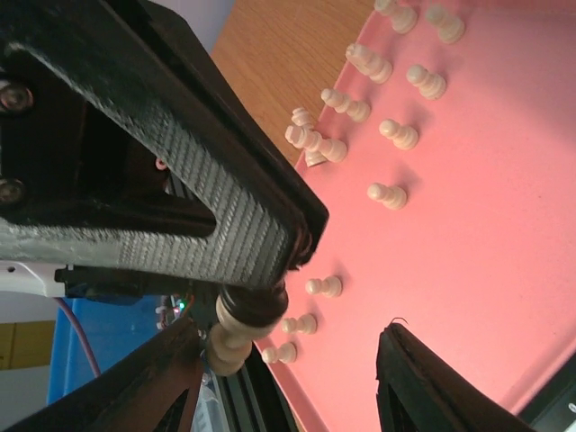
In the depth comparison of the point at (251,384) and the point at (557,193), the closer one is the point at (557,193).
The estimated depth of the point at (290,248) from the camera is 0.066 meters.
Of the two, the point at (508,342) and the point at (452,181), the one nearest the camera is the point at (508,342).
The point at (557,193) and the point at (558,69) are 0.064 meters apart.
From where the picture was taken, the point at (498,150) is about 0.192 meters away.
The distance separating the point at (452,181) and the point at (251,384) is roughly 0.254 meters.
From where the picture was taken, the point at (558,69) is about 0.176 meters away.
